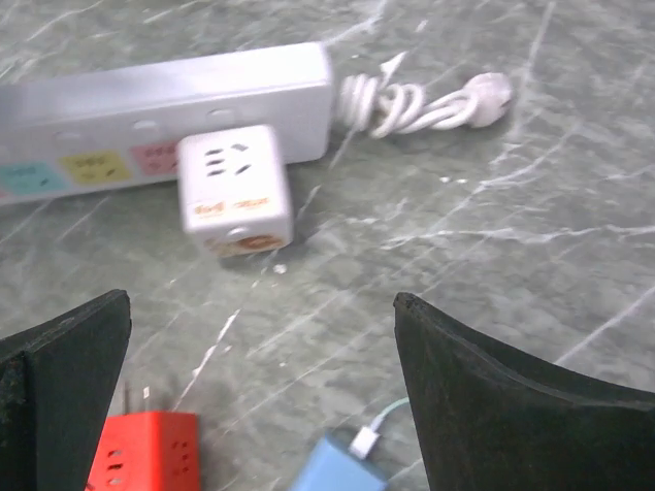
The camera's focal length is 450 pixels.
**Does moving the light blue charger a short way to the right in the image take it farther from the white power strip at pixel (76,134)?**
yes

**Rotate this image 180 degrees: would the light blue charger then appear lower than the white power strip?**
no

**Which side edge of the image, left or right, would the white power strip reach if pushed sideways along the longest route out?**
right

**In pixel coordinates where y counts downward from the top row, which of the white power strip or the light blue charger has the smaller y value?**
the white power strip

**If you listed the objects in the order a Hebrew reader scans a line, which comes last, the light blue charger or the white plug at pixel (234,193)?**
the white plug

